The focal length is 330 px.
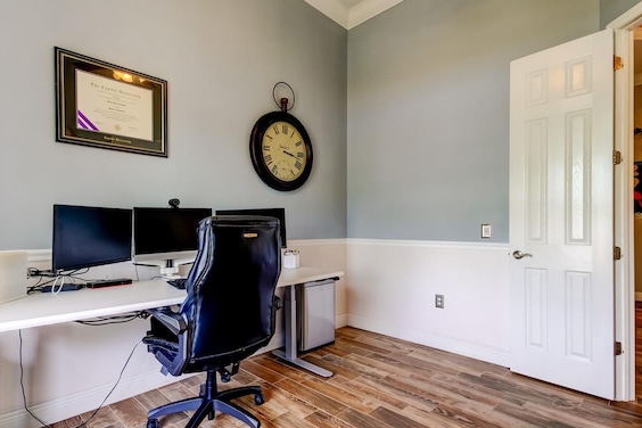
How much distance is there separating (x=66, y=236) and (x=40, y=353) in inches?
28.7

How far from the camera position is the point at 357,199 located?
3.69m

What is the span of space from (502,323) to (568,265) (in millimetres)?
694

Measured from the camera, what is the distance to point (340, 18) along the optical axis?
3687 millimetres

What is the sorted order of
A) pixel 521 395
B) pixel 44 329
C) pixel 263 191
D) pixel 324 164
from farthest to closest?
1. pixel 324 164
2. pixel 263 191
3. pixel 521 395
4. pixel 44 329

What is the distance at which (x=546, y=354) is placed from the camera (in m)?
2.37

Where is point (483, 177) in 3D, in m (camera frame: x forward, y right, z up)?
(2.81, 1.36, 0.31)

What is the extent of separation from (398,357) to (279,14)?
329cm

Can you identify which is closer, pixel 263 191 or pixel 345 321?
pixel 263 191

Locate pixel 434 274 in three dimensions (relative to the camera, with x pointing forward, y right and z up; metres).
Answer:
(3.07, 1.04, -0.56)

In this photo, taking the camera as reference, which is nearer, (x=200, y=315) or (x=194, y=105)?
(x=200, y=315)

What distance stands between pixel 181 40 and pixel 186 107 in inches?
19.3

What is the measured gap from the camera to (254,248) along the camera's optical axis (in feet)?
5.35

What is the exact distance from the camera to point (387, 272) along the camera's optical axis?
339 cm

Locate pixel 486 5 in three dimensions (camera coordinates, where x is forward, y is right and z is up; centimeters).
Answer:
(283, 139, 176)

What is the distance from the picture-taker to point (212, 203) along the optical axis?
2.59m

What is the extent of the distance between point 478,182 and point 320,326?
1.86 metres

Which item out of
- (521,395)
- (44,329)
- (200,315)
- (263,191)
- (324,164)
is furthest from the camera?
(324,164)

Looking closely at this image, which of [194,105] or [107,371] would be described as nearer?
[107,371]

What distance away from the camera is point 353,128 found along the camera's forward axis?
148 inches

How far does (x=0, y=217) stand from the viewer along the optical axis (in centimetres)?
169

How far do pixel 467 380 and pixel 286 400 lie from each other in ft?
4.32

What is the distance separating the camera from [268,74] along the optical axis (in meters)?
3.01
